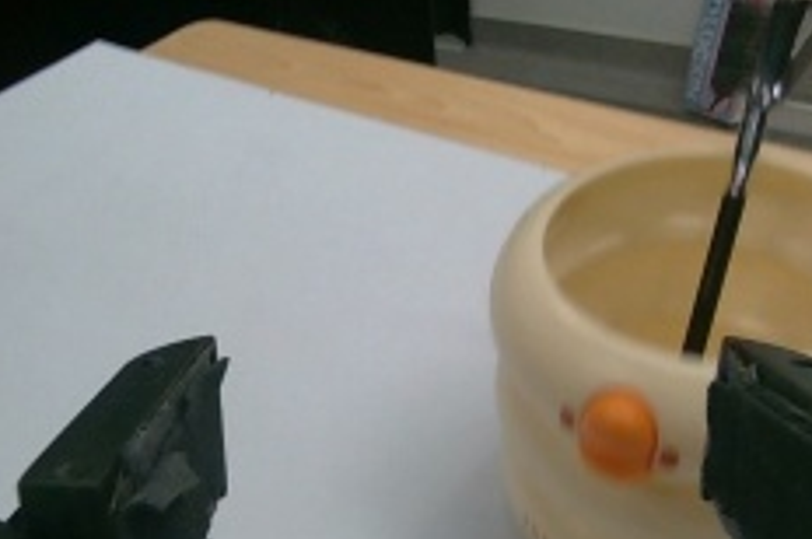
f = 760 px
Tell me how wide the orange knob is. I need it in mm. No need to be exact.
About 16mm
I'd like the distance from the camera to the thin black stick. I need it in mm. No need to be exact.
About 203mm
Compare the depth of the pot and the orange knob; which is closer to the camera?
The orange knob
